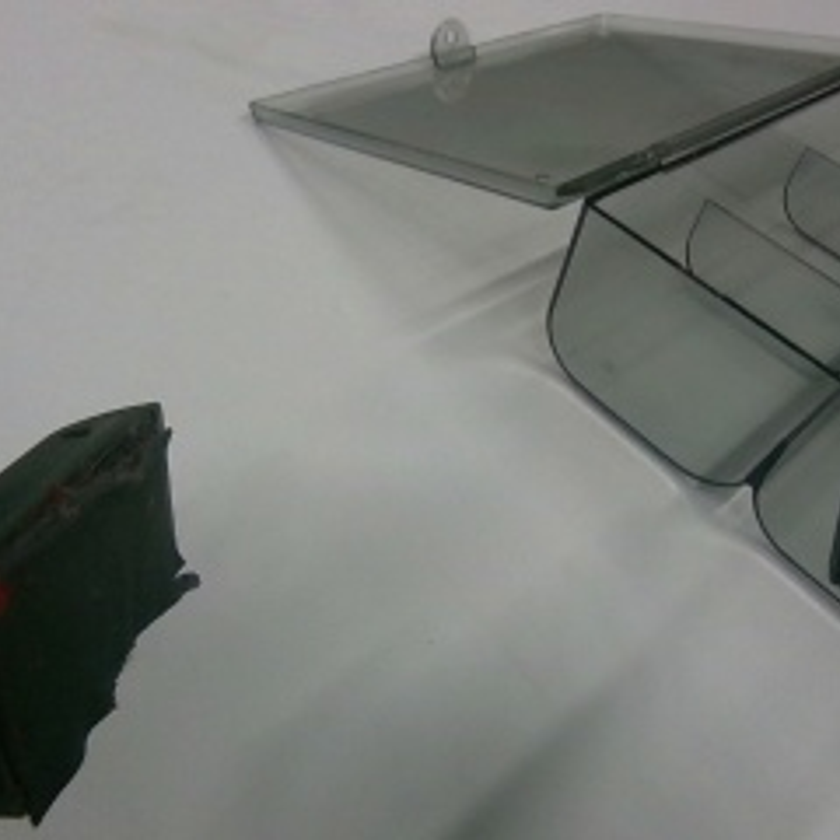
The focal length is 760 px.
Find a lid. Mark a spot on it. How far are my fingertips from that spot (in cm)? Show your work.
Where the fingertips would meet: at (498, 471), depth: about 11.4 cm
Lid: at (533, 113), depth: about 27.0 cm
Forward = object depth - fingertip depth = 27.0 - 11.4 = 15.6 cm
Right of the fingertips: about 2.6 cm
Down from the fingertips: about -11.7 cm
Distance = sqrt(forward^2 + right^2 + down^2) = sqrt(15.6^2 + 2.6^2 + (-11.7)^2) = 19.7 cm
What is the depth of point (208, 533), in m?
0.145
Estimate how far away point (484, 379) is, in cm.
18.3
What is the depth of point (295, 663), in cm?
13.2
